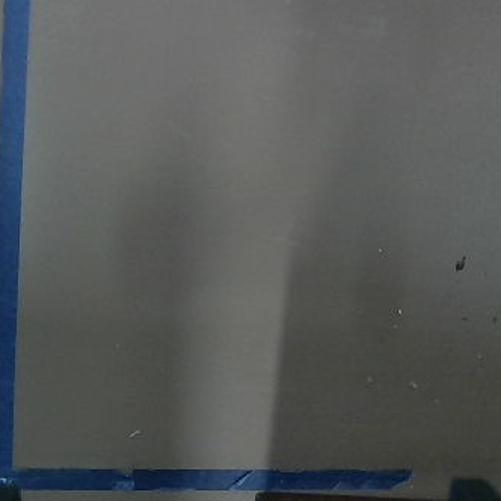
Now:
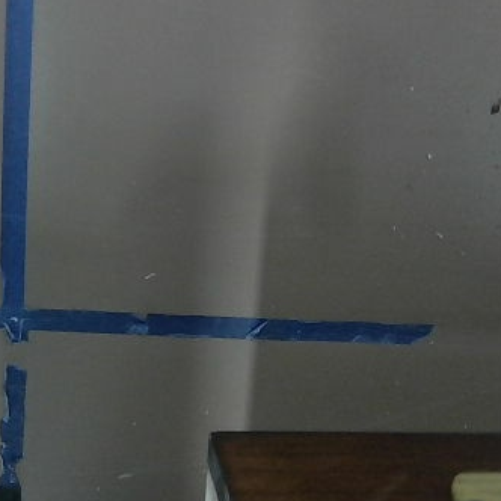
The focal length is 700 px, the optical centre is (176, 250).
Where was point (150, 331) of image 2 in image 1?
[135, 486]
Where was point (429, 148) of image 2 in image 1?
[399, 304]
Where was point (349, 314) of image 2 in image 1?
[330, 463]
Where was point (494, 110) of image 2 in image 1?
[459, 267]
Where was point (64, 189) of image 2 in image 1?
[51, 354]
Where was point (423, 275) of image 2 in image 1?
[399, 423]
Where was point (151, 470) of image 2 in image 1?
out of view
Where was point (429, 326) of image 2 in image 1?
[407, 471]
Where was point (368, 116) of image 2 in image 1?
[340, 277]
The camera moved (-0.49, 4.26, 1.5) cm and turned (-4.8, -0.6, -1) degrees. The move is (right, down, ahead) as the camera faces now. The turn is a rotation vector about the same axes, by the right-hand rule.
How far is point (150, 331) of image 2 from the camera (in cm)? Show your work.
Match in image 1: (135, 486)
Lens distortion: small
Without the rotation = (135, 486) rotated by (4.8, 0.6, 1) degrees = (140, 422)
Parallax in y = 422 - 331 = 91 px
Pixels from centre = 422 - 250 = 172 px
Depth = (focal length × move down - pixels from centre × move ahead) / parallax = (700 × 4.26 - 172 × 1.5) / 91 = (2982 - 258) / 91 = 2724 / 91 = 29.9 cm
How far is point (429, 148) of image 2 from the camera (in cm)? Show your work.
Match in image 1: (399, 304)
Lens distortion: small
Without the rotation = (399, 304) rotated by (4.8, 0.6, 1) degrees = (406, 249)
Parallax in y = 249 - 148 = 101 px
Pixels from centre = 249 - 250 = -1 px
Depth = (focal length × move down - pixels from centre × move ahead) / parallax = (700 × 4.26 - (-1) × 1.5) / 101 = (2982 - (-1.5)) / 101 = 2983.5 / 101 = 29.5 cm
